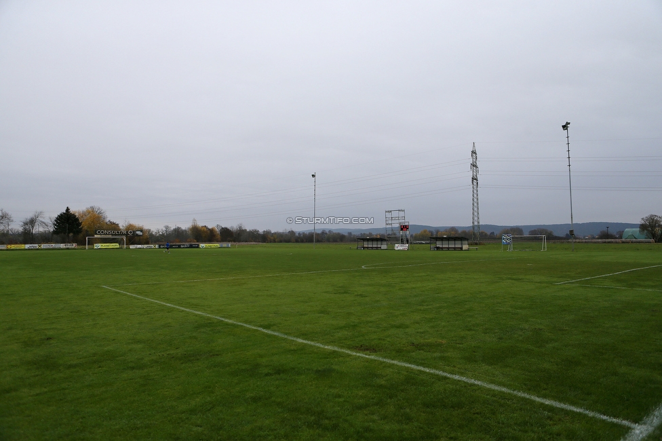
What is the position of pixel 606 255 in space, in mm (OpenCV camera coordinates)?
(20638, 2621, 30500)

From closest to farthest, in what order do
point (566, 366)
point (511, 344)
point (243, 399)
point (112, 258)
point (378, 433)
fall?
point (378, 433)
point (243, 399)
point (566, 366)
point (511, 344)
point (112, 258)

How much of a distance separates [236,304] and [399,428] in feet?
22.3

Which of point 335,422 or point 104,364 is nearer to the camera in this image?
point 335,422

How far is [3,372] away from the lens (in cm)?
482

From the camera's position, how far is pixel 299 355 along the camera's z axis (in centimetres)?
531

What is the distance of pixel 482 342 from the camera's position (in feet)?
19.0

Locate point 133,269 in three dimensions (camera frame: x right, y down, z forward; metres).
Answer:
(-9.92, 2.47, 20.39)

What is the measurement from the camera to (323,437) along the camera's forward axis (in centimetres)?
315

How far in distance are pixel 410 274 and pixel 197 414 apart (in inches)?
537

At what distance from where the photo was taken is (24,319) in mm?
7906

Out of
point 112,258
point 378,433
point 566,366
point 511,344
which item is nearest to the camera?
point 378,433

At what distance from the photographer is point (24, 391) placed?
166 inches

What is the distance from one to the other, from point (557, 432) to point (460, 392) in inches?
37.1

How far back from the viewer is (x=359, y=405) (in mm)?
3721

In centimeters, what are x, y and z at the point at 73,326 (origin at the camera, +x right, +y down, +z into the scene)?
(-458, 189, 723)

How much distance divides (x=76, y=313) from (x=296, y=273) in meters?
9.88

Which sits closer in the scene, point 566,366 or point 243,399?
point 243,399

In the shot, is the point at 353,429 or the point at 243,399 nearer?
the point at 353,429

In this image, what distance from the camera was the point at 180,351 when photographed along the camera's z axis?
5598 mm

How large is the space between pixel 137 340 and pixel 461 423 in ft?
16.2

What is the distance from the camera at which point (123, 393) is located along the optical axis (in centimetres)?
406

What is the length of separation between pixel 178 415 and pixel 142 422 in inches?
11.2
